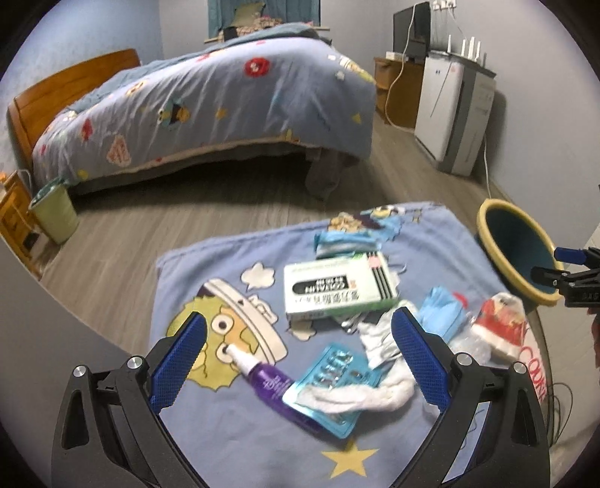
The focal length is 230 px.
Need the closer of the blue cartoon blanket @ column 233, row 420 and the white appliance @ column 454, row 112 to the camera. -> The blue cartoon blanket.
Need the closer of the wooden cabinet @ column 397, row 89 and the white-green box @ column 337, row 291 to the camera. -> The white-green box.
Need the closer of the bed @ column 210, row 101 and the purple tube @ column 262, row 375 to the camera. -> The purple tube.
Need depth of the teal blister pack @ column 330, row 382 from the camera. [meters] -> Around 0.190 meters.
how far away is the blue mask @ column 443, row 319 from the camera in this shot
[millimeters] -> Around 214 millimeters.
